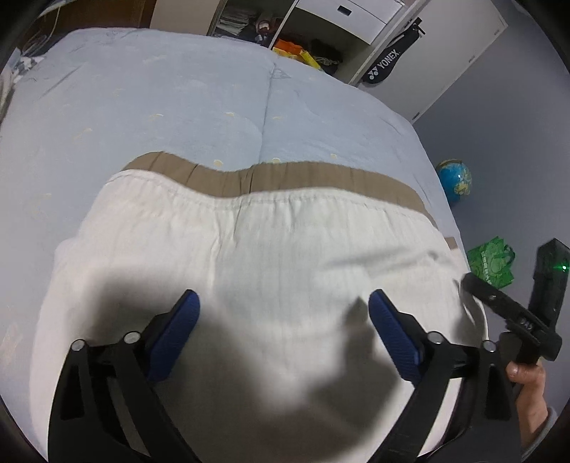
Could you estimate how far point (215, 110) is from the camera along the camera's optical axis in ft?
0.970

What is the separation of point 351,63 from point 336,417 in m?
1.625

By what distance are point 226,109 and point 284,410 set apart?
1.246ft

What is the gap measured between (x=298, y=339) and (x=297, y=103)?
46.0 cm

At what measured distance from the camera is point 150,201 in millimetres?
110

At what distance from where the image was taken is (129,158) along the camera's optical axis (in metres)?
0.199

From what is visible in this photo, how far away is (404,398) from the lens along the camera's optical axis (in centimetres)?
8.5

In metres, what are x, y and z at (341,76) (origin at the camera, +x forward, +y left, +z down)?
(1.182, -0.375, -1.065)

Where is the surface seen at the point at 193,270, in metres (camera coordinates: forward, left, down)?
(0.112, 0.050, 0.020)

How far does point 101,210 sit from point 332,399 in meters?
0.166

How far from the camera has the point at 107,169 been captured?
0.592ft

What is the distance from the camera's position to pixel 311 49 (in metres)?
1.200

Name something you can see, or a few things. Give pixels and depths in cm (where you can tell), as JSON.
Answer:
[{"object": "large cream-white garment", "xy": [271, 249], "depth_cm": 12.1}, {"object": "green bag", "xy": [492, 260]}, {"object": "racket bag", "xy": [388, 64], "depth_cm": 123.8}, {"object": "tan band", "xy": [285, 178]}, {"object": "globe", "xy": [454, 178], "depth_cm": 108.1}, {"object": "light-blue bed", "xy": [178, 107], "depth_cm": 26.8}]

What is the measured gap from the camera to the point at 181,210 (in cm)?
12.0

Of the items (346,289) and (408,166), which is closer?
(346,289)

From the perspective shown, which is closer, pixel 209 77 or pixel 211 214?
pixel 211 214

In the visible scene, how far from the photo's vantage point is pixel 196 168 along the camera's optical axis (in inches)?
5.51
